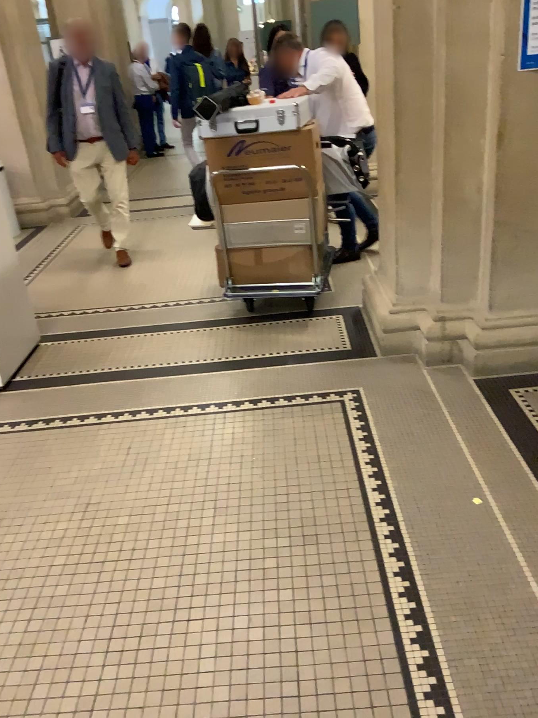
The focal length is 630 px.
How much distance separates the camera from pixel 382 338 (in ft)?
11.0

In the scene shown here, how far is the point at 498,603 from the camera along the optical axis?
181 centimetres

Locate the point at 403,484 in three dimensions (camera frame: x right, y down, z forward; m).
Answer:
(0.49, 0.46, 2.33)

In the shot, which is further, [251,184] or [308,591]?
[251,184]

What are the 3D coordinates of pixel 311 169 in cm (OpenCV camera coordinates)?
(23, -103, 344)

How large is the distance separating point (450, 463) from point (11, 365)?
7.85 ft

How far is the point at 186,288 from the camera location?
449 cm

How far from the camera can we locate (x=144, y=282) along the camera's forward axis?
470 cm

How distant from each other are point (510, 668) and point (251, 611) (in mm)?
711

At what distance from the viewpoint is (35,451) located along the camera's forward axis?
2767 mm

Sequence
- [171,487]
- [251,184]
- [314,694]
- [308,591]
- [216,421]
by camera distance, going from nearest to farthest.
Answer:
1. [314,694]
2. [308,591]
3. [171,487]
4. [216,421]
5. [251,184]

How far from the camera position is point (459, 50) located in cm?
260

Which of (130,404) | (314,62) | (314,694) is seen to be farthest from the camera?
(314,62)

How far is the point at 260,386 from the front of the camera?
10.2 feet

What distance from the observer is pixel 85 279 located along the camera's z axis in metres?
4.88

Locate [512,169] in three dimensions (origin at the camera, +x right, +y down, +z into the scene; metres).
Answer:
(1.02, -0.79, 2.64)

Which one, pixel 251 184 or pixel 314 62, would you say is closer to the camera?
pixel 251 184

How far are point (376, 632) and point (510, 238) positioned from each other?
1.80m

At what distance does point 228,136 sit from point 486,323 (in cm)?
168

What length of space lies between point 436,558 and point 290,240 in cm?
209

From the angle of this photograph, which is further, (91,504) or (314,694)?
(91,504)

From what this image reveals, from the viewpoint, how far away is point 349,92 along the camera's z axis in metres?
3.76

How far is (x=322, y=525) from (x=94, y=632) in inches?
31.4
